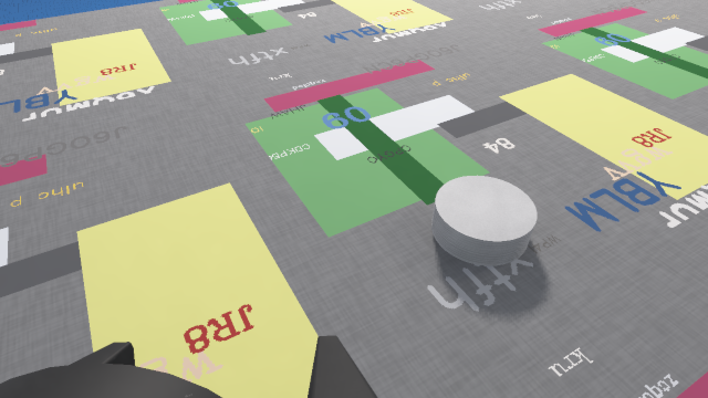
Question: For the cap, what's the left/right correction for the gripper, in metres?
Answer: Around 0.111 m to the right.

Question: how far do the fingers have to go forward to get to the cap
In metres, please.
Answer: 0.115 m from the fingertips.

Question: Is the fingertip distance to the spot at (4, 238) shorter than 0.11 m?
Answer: No.

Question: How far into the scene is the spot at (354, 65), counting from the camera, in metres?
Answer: Roughly 0.449 m from the viewpoint.

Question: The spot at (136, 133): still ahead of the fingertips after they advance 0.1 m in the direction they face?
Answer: Yes.

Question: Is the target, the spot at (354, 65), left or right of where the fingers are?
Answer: For the spot at (354, 65), it's right.

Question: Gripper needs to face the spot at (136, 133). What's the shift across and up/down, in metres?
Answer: 0.134 m to the left and 0.077 m up.

